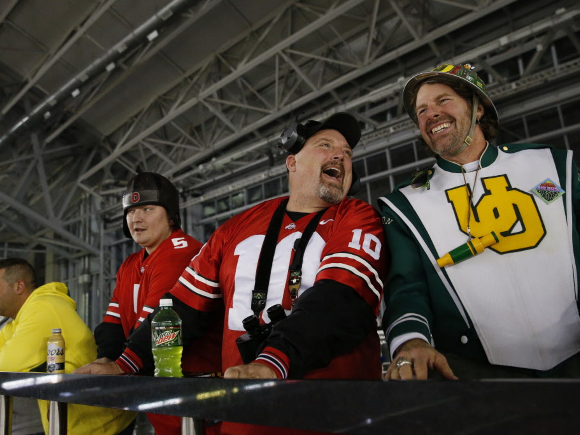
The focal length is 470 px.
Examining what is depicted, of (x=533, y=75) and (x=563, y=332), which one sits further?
(x=533, y=75)

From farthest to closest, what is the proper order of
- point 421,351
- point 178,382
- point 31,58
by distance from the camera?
point 31,58 → point 421,351 → point 178,382

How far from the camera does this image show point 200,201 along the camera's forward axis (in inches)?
428

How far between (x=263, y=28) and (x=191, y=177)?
13.5 ft

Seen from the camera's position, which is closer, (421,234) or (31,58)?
(421,234)

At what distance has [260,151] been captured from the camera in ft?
32.4

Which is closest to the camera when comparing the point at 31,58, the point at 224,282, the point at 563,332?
the point at 563,332

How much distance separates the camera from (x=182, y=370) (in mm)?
2110

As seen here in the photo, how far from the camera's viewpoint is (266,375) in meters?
1.13

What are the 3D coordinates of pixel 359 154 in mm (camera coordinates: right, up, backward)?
(1302, 1175, -8753)

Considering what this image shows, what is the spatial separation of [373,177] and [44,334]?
7.33m

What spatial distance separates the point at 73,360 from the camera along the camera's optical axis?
2.44 m

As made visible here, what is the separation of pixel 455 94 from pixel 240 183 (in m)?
8.39

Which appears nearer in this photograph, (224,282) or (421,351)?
(421,351)

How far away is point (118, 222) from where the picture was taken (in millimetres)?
12928

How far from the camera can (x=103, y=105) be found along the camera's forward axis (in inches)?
395

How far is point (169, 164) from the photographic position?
10.4m

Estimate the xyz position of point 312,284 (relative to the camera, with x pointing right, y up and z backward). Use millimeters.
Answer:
(77, -232, -1618)

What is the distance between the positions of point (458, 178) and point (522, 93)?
662 centimetres

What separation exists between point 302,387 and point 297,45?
26.5ft

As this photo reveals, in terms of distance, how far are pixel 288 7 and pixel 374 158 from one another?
10.6 ft

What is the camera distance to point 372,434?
2.42ft

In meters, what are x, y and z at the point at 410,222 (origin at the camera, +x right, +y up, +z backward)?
(0.44, -0.02, -1.71)
